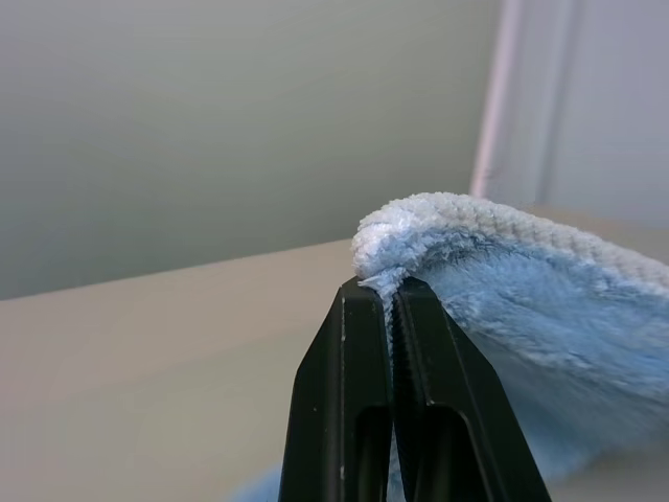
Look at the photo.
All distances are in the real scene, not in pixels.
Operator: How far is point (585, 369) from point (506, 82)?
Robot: 92.6 cm
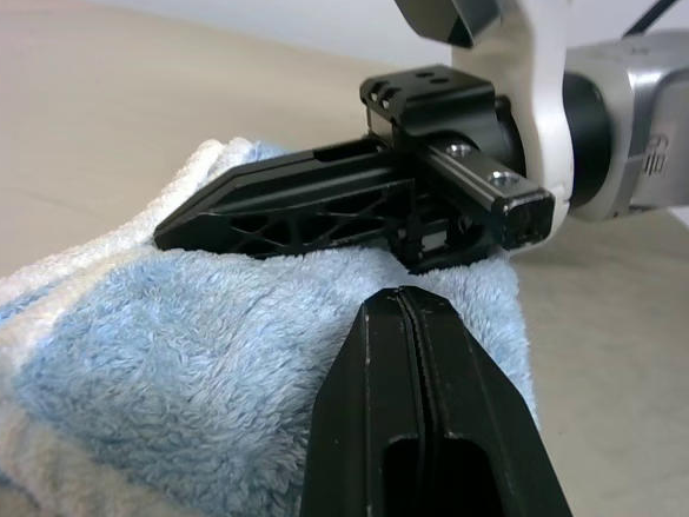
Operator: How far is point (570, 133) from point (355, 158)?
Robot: 6.1 cm
